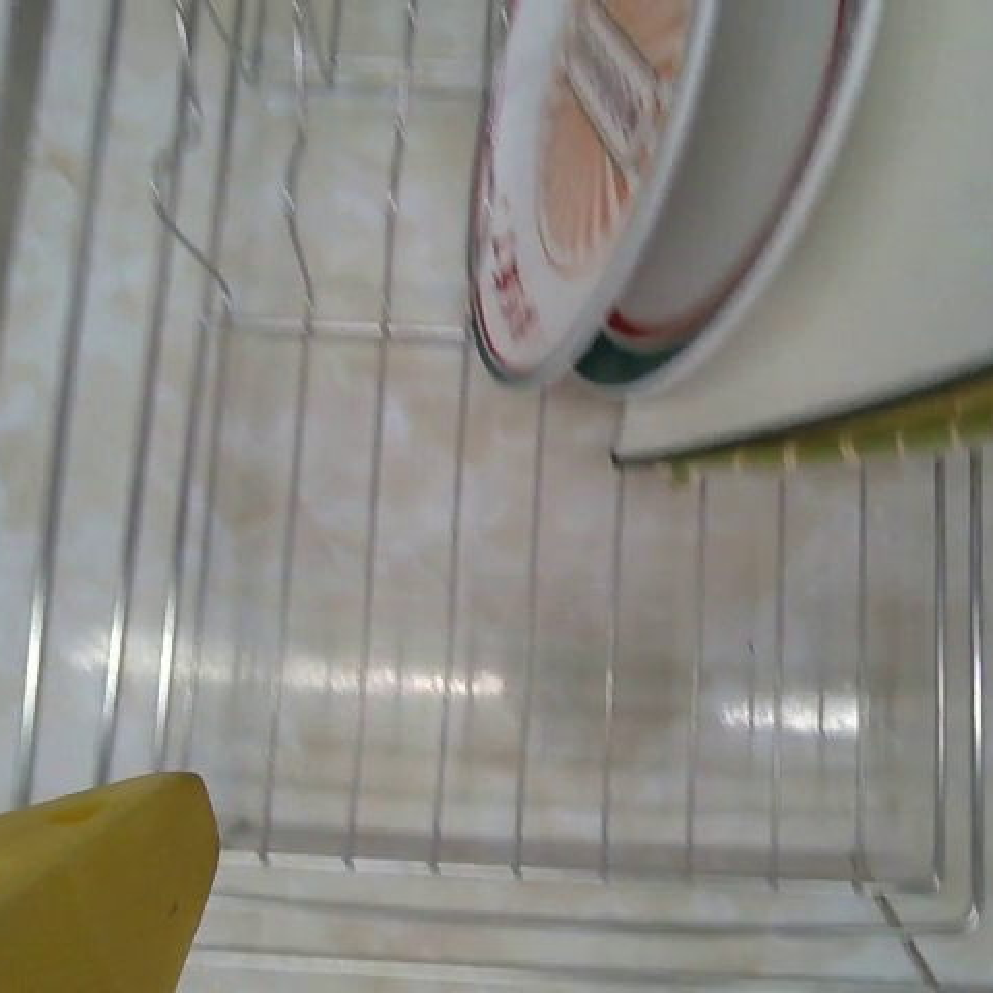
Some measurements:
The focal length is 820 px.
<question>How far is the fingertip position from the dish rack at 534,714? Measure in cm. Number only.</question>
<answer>22.7</answer>
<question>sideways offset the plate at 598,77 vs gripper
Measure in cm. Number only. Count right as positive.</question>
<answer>-0.2</answer>
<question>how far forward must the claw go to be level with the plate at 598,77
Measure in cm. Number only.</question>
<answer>20.7</answer>
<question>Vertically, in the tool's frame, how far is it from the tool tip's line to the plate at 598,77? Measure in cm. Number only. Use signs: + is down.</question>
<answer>-8.2</answer>
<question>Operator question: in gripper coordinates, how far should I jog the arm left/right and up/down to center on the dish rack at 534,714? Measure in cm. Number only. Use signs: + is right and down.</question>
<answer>-2.8, 13.7</answer>
